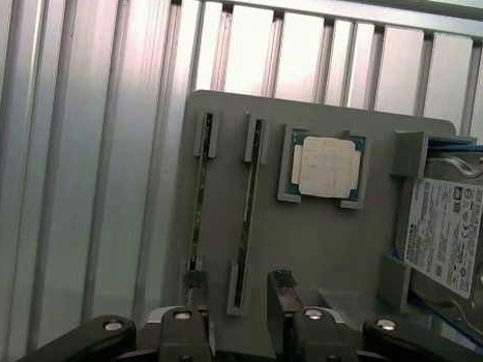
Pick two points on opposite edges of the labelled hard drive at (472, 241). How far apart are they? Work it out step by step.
Actual span ≈ 10.0 cm
Edges: (472, 153), (472, 336)
Span in pixels = 336 − 153 = 183 px
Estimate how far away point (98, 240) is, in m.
0.316
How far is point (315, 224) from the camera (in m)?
0.308
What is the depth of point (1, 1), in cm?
31.0
